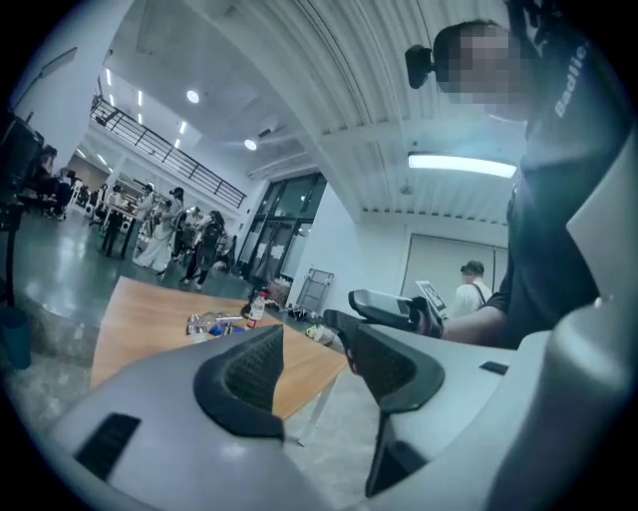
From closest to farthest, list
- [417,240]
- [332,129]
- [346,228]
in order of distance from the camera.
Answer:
[332,129]
[417,240]
[346,228]

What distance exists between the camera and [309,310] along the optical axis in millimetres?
3122

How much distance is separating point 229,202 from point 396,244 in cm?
614.2

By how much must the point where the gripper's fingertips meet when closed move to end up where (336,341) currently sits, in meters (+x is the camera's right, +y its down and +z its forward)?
(0.315, 1.584, 2.436)

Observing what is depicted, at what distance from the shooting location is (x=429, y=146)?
131.2 cm

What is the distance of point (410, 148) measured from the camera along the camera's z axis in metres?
1.454

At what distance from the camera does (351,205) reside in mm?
2808

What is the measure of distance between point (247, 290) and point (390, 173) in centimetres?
402.9

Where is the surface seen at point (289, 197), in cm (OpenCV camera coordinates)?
(-108.8, -209.3, 532.0)

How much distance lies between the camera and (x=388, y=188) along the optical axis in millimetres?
2294

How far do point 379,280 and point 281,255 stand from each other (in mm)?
2935

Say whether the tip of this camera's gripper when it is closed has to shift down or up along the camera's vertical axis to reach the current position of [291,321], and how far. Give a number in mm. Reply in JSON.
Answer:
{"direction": "down", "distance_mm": 1234}

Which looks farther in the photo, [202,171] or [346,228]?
[202,171]

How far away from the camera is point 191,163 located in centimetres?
392.3

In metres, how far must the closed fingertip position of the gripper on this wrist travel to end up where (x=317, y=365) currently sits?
0.700

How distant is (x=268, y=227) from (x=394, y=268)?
14.400ft

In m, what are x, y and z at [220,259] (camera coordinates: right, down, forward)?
(-3.445, 0.225, 4.740)

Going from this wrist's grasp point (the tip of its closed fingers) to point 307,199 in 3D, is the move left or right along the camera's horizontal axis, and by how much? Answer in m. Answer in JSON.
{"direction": "left", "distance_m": 0.391}

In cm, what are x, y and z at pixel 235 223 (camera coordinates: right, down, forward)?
(-351.3, -129.0, 582.2)

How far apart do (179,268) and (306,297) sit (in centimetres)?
292.1

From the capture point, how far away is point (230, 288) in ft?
10.381

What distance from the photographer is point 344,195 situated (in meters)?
2.507

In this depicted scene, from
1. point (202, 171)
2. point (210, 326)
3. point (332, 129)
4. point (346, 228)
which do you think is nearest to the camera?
point (210, 326)

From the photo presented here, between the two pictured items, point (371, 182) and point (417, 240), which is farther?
point (417, 240)

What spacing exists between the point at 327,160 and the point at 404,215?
6.416 feet

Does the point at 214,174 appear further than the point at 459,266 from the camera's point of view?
Yes

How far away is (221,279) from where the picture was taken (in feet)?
11.731
